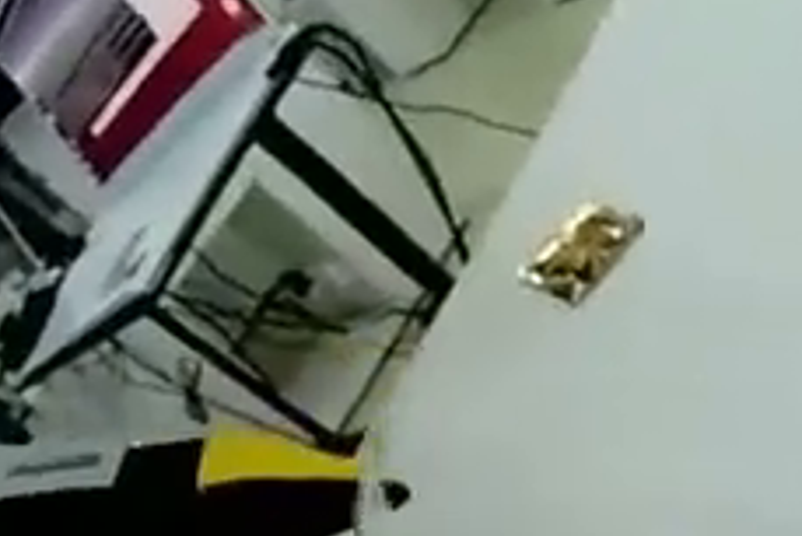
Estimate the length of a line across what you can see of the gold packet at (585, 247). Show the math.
Actual size ≈ 6.8 cm
Edge pixels: (540, 293), (621, 211)
Size in pixels = √((621 − 540)² + (293 − 211)²) = 115 px
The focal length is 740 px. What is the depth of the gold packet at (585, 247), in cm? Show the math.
Depth = focal length × actual size ÷ size in pixels = 740 × 6.8 ÷ 115 = 43.8 cm
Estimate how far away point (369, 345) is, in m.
2.204
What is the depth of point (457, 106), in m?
3.204
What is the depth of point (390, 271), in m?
2.185
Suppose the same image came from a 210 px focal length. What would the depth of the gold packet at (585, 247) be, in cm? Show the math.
Depth = focal length × actual size ÷ size in pixels = 210 × 6.8 ÷ 115 = 12.4 cm
